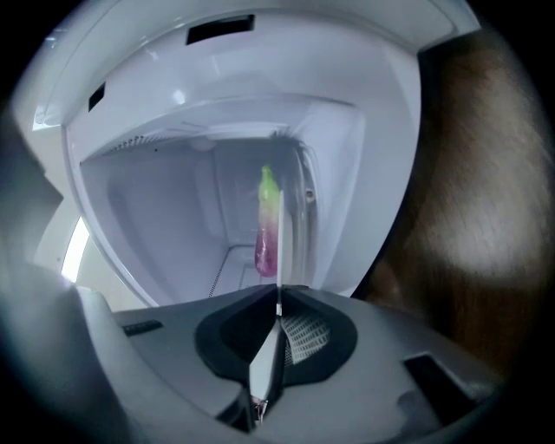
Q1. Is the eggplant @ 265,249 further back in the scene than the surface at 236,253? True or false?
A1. false

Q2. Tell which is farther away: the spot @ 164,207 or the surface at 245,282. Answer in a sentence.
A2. Of the two, the spot @ 164,207 and the surface at 245,282, the farther is the surface at 245,282.

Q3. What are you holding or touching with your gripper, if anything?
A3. My gripper seems to be near a purple and green object, but I can't tell for sure whether it is touching it.

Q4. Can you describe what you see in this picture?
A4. A wide-angle wrist view shows a gripper over the open, pale interior of a white container or appliance with an elongated purple and green object like an eggplant in view, and a brown surface to the right.

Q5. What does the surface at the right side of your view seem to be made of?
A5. It seems to be made of brown wood or a wood-like material.

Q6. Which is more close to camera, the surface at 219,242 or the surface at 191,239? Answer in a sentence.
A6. In the depth comparison of the surface at 219,242 and the surface at 191,239, the closer one is the surface at 191,239.

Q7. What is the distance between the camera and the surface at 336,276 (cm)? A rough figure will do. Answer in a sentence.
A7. By my estimate, the surface at 336,276 is 8 cm from the camera.

